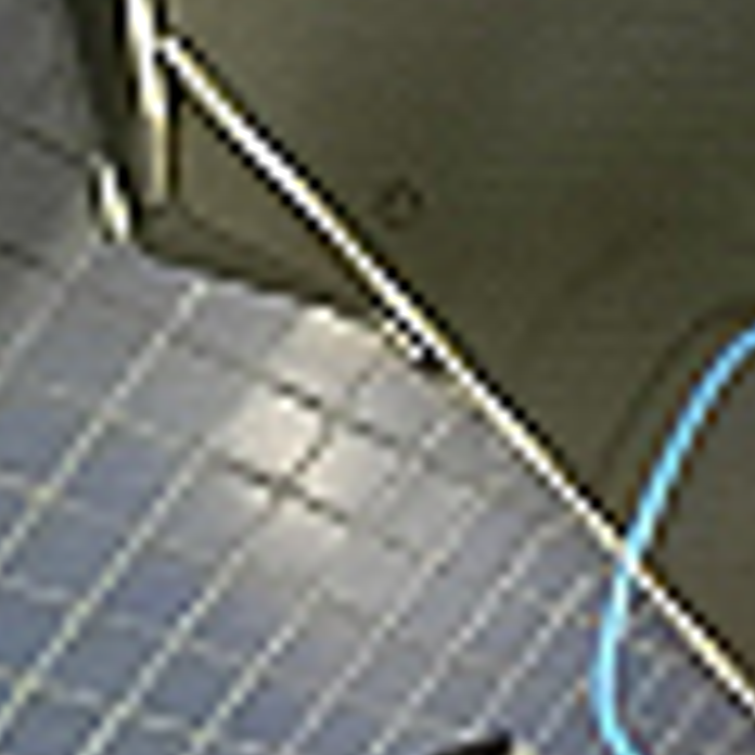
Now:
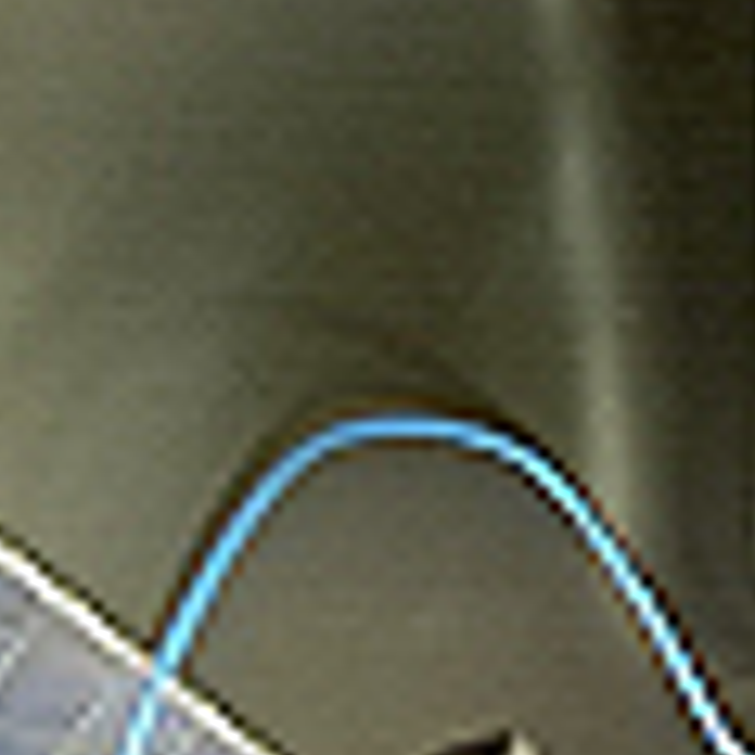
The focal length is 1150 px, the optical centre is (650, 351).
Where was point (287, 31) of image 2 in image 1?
[736, 12]
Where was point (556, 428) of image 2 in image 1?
out of view
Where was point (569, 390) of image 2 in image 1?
out of view
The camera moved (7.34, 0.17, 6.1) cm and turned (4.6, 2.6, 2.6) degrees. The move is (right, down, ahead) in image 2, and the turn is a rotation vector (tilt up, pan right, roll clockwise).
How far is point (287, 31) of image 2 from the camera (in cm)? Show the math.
In image 1: (736, 12)
Lens distortion: small
With the camera's turn undone = (736, 12) rotated by (-4.6, -2.6, -2.6) degrees = (669, 109)
Disparity in x = 669 - 287 = 382 px
Pixels from centre = 669 - 650 = 19 px
Depth = (focal length * move right - pixels from centre * move ahead) / disparity = (1150 * 7.34 - 19 * 6.1) / 382 = (8441 - 115.9) / 382 = 8325.1 / 382 = 21.8 cm
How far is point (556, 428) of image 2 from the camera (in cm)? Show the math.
In image 1: out of view, so can't triangulate
Depth by eye: about 26.1 cm
